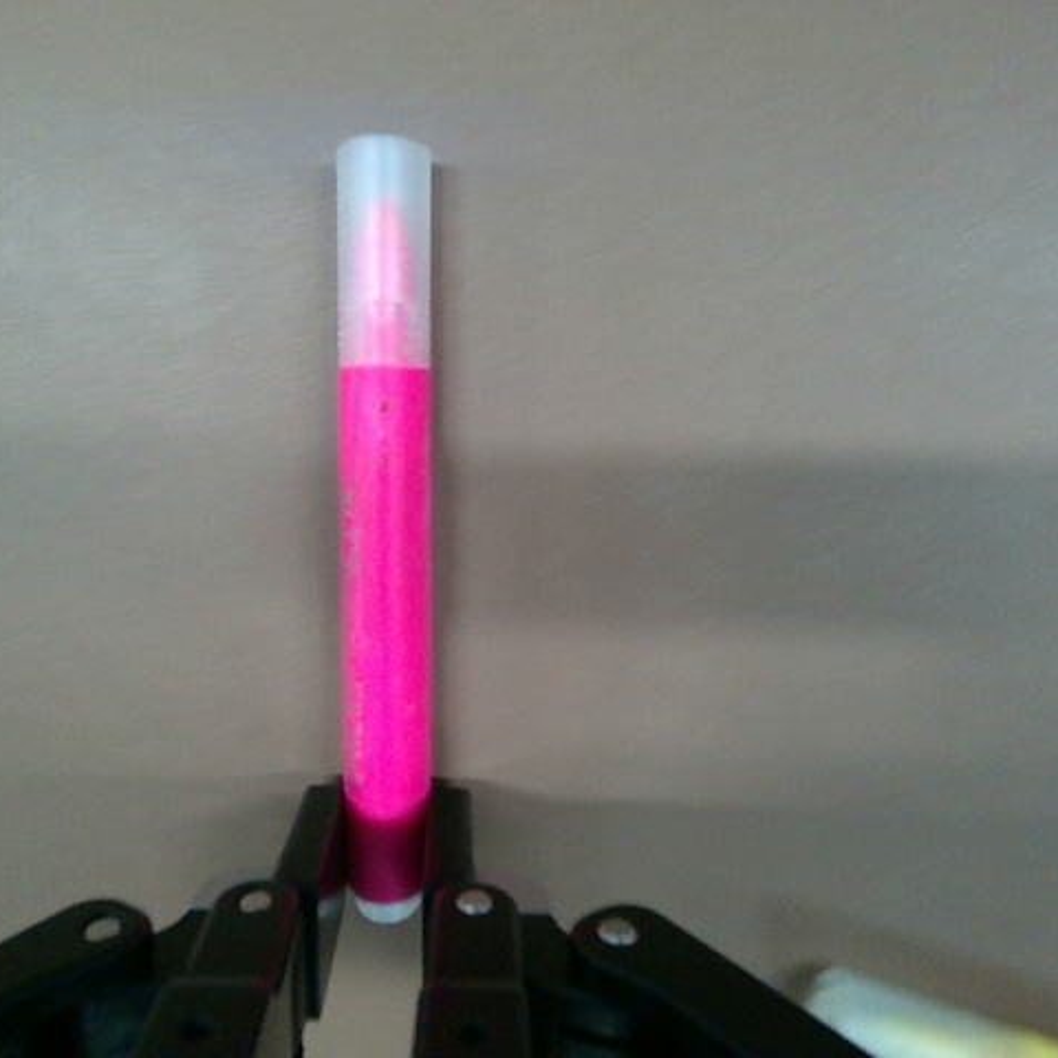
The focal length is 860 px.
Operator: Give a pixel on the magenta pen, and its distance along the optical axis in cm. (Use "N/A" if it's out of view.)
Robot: (x=386, y=552), 14 centimetres
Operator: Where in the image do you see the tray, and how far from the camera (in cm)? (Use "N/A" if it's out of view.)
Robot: N/A
